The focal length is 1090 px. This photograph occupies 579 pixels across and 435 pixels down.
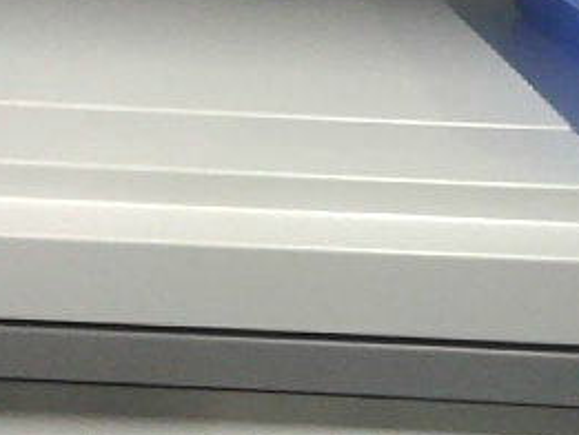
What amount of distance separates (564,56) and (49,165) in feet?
0.691

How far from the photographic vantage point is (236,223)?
266mm

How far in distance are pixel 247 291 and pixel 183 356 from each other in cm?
2.4

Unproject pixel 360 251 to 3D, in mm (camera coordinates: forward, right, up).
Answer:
(260, 17, -8)

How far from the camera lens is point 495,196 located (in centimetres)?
28.1

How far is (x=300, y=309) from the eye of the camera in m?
0.264

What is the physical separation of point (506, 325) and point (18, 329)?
11.9 cm

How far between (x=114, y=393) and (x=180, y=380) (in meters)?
0.019

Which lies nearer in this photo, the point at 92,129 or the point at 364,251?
the point at 364,251

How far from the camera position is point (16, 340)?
0.267m

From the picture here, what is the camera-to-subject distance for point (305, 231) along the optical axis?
0.867 ft

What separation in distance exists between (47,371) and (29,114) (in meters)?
0.094

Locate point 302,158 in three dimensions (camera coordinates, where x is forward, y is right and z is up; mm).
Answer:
(301, 4, 16)

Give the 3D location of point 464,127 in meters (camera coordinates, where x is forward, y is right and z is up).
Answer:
(0.332, 0.052, 0.027)

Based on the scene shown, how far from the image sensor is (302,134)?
32.0 centimetres

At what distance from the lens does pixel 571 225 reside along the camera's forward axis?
27.2 centimetres

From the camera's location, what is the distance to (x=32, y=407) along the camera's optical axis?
0.905ft

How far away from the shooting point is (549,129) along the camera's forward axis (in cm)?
33.0

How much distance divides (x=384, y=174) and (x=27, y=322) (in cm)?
10.0
